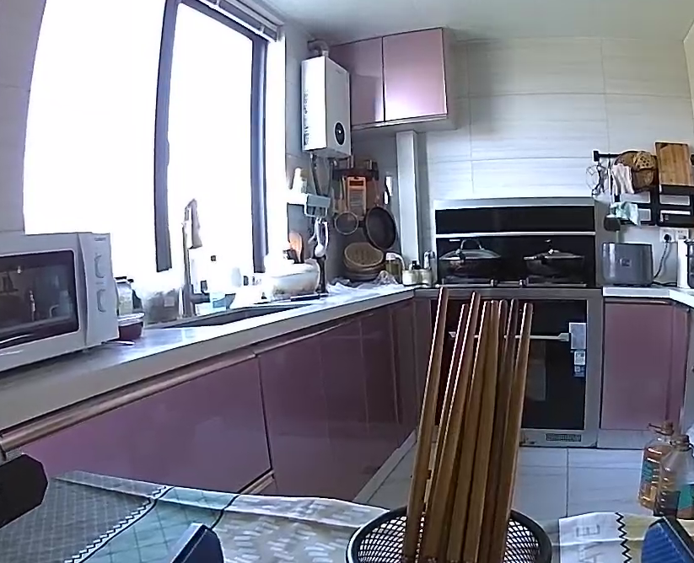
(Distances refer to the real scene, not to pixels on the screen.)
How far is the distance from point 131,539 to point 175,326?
3.737ft

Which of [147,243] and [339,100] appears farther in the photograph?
[339,100]

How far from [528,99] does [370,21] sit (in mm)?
1004

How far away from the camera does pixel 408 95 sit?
2.782 metres

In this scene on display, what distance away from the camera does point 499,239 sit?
2.650m

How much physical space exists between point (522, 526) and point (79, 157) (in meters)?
1.734

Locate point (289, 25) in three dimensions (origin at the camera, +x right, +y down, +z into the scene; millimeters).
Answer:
(-351, -1399, 2568)

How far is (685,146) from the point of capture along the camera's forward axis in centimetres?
240.2

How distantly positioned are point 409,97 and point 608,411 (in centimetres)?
197.5

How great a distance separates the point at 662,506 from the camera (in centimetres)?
142.0

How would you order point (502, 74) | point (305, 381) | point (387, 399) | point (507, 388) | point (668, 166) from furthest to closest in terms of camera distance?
1. point (502, 74)
2. point (668, 166)
3. point (387, 399)
4. point (305, 381)
5. point (507, 388)

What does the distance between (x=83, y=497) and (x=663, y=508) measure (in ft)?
5.751

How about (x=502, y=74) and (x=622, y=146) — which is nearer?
(x=622, y=146)

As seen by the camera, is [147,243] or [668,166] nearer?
[147,243]

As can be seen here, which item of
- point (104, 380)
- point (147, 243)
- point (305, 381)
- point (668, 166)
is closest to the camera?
point (104, 380)

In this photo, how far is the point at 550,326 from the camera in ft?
7.468

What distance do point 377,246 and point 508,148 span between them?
95.7 centimetres

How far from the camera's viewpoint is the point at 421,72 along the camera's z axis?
275.0 centimetres

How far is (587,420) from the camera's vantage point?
87.27 inches

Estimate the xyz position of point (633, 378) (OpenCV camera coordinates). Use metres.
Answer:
(1.331, 0.415, 2.121)

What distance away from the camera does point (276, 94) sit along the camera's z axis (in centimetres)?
256.7

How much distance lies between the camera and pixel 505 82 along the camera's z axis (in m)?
2.829

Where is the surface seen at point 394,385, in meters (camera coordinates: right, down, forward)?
(0.213, 0.473, 2.318)
